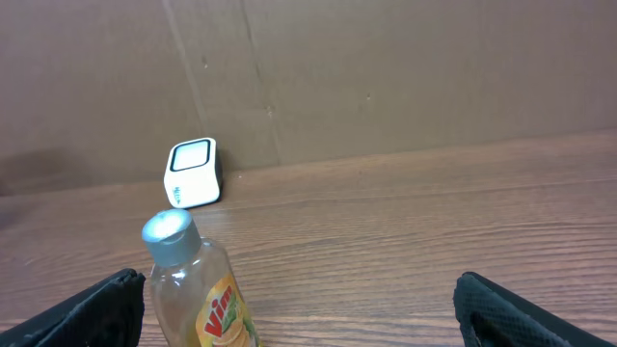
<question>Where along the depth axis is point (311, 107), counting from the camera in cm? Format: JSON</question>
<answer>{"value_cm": 59.7}</answer>
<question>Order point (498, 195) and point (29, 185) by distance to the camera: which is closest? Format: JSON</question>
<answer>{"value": "point (498, 195)"}</answer>
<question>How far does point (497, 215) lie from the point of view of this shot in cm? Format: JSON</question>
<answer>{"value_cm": 39.2}</answer>
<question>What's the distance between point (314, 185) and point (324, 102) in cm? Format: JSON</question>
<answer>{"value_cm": 15.9}</answer>
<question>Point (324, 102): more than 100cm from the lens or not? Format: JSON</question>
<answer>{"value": false}</answer>
